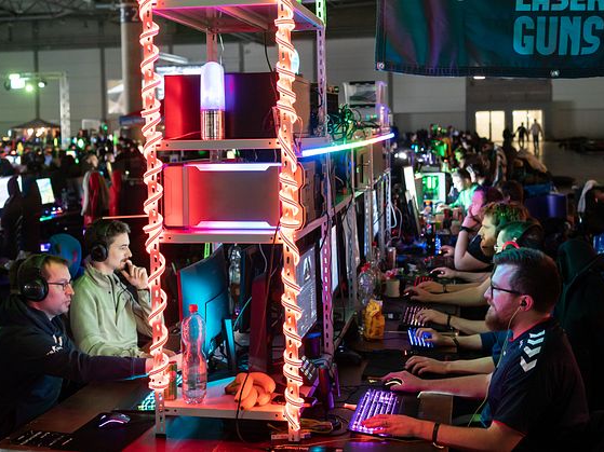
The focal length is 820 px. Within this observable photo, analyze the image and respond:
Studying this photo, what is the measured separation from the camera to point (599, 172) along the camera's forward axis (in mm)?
23388

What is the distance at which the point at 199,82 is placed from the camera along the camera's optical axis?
9.28 ft

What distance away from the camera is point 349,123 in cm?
431

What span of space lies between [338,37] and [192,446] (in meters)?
29.4

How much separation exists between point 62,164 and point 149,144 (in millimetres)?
11699

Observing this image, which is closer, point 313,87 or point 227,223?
point 227,223

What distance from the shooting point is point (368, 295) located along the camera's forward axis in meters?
4.66

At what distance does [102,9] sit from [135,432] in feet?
88.5

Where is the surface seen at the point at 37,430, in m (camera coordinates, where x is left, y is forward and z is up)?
(0.92, 2.86, -0.72)

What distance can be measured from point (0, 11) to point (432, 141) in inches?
791

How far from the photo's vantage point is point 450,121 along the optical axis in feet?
106

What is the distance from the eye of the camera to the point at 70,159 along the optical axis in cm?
1404

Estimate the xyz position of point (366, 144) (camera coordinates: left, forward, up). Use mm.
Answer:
(-393, 5009, 499)

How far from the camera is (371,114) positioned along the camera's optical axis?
6.77 m

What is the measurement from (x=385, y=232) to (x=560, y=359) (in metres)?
4.22

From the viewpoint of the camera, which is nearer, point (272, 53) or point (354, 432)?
point (354, 432)

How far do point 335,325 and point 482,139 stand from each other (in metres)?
18.4

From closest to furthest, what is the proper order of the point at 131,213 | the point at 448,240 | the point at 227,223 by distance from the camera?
the point at 227,223
the point at 448,240
the point at 131,213

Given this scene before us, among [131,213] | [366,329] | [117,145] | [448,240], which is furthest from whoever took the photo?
[117,145]

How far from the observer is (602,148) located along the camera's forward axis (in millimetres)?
31724

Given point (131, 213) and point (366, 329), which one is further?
point (131, 213)

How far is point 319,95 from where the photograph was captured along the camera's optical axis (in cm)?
323

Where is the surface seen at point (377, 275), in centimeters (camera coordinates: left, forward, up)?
(-47, 511, -31)
